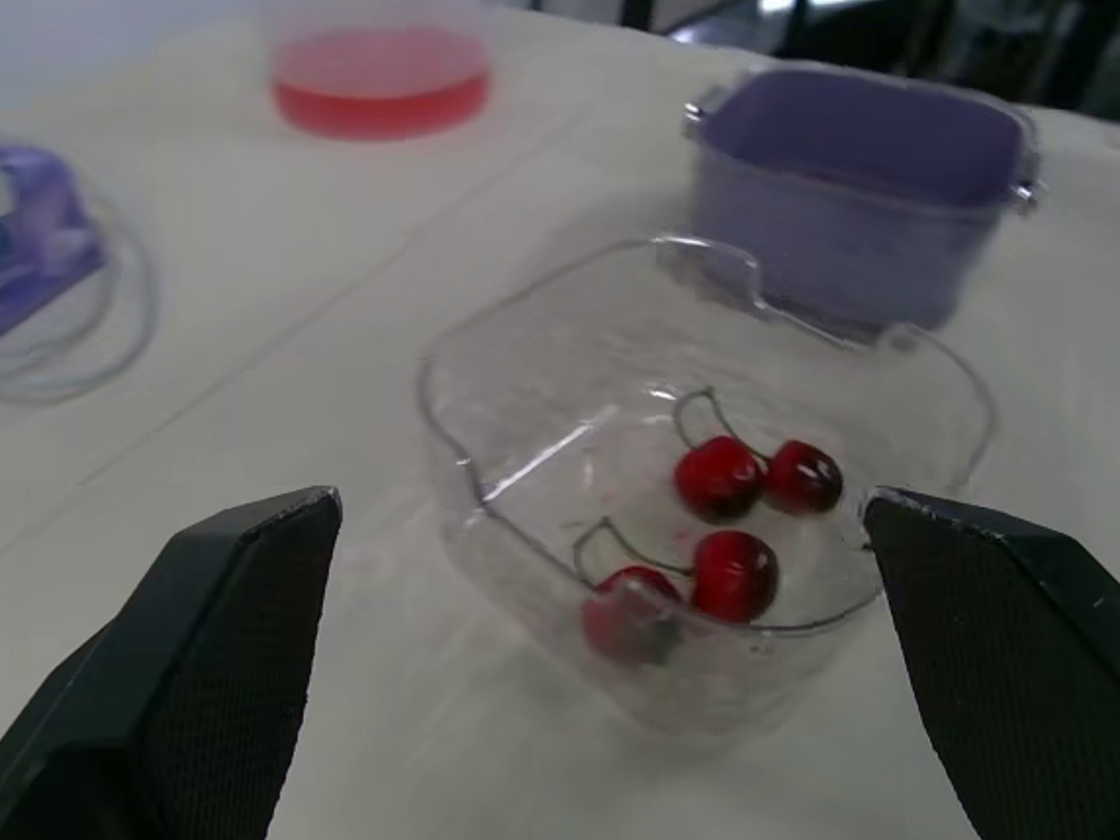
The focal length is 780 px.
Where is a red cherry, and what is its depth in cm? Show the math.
Location: (737, 566)
Opposite edges: (734, 621), (738, 531)
Size in the image = sqrt((738 - 734)**2 + (621 - 531)**2) = 90 px
Actual size ~ 2.9 cm
Depth = focal length * actual size / size in the image = 780 * 2.9 / 90 = 25.1 cm
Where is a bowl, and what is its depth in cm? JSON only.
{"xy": [562, 400], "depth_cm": 33.0}
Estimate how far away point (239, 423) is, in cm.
32.6
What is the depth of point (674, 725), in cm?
23.1
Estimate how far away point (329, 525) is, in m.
0.097
